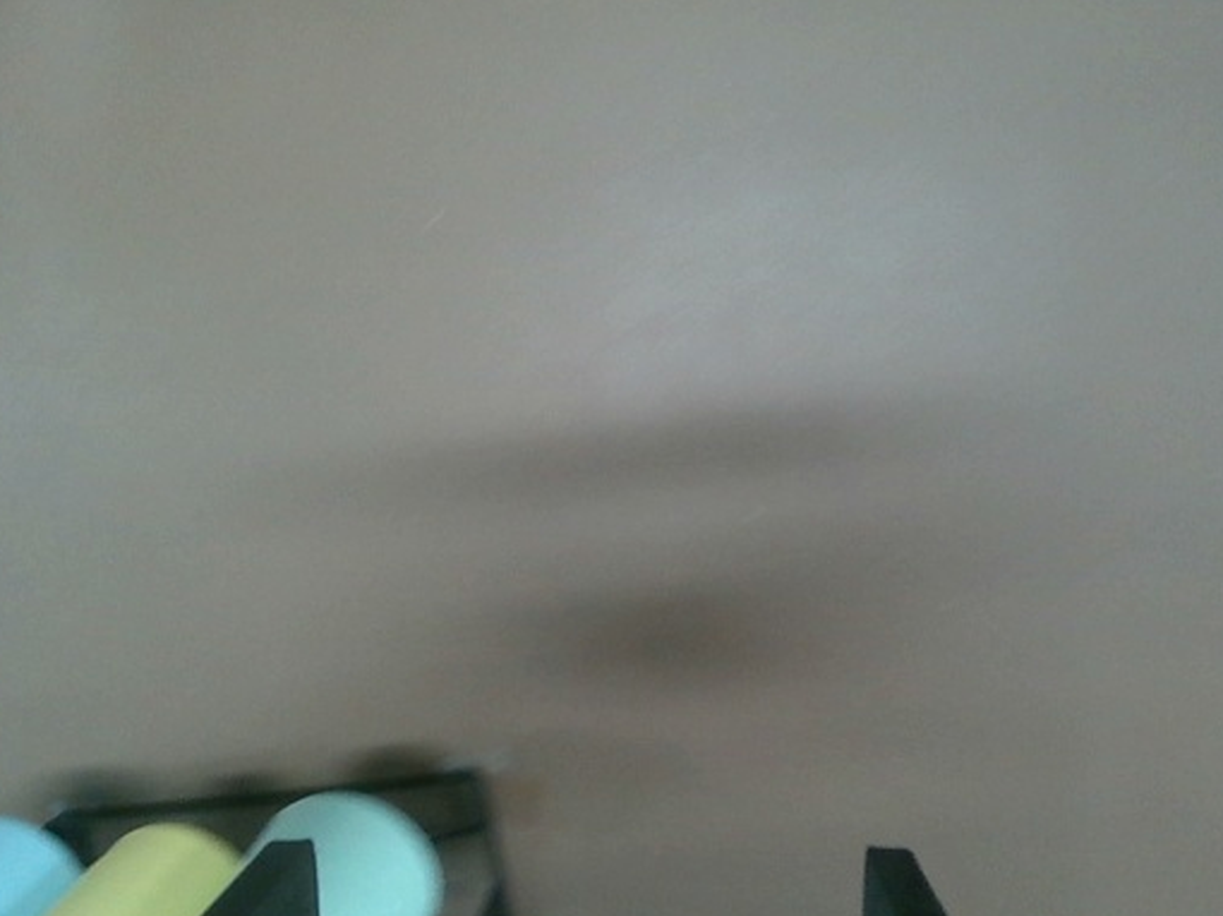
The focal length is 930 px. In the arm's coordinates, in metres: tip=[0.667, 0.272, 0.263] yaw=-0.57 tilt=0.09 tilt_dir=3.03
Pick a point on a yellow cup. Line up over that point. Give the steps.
Yellow cup: pixel (161, 874)
Going straight down, the gripper lands at: (678, 569)
Error right in the picture ~ -0.197 m
Error up in the picture ~ -0.102 m
Picture right, in the arm's axes = (cos(yaw), sin(yaw)) = (cos(-0.57), sin(-0.57)) = (0.842, -0.540)
Picture up, in the arm's axes = (-sin(yaw), cos(yaw)) = (0.540, 0.842)
Move = error right * picture right + error up * picture up = -0.197 * (0.842, -0.540) + (-0.102) * (0.540, 0.842) = (-0.221, 0.020) m
New position = tip + move = (0.667, 0.272) + (-0.221, 0.020) = (0.446, 0.292) m
Length of the move = sqrt((-0.221)**2 + 0.020**2) = 0.222 m
Lined up before the move (within 0.02 m)? 0.222 >= 0.02, so no
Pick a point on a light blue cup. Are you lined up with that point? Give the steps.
Light blue cup: pixel (375, 859)
Going straight down, the gripper lands at: (678, 569)
Error right in the picture ~ -0.113 m
Error up in the picture ~ -0.095 m
Picture right, in the arm's axes = (cos(yaw), sin(yaw)) = (cos(-0.57), sin(-0.57)) = (0.842, -0.540)
Picture up, in the arm's axes = (-sin(yaw), cos(yaw)) = (0.540, 0.842)
Move = error right * picture right + error up * picture up = -0.113 * (0.842, -0.540) + (-0.095) * (0.540, 0.842) = (-0.146, -0.019) m
New position = tip + move = (0.667, 0.272) + (-0.146, -0.019) = (0.521, 0.253) m
Length of the move = sqrt((-0.146)**2 + (-0.019)**2) = 0.147 m
Lined up (within 0.02 m)? 0.147 >= 0.02, so no
